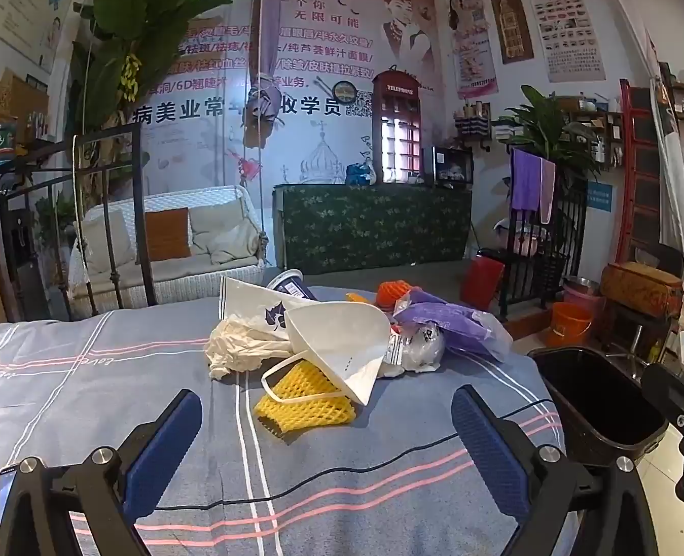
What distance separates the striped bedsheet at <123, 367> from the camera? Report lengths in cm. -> It's about 34.9 cm away.
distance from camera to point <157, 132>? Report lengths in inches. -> It's roughly 83.5 in from the lens.
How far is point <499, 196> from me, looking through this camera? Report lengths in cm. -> That's 260.9 cm.
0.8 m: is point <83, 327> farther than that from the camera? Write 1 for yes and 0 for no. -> 0
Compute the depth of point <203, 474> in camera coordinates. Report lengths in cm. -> 20.1 cm from the camera.
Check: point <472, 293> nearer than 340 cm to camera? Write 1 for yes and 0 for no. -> 1
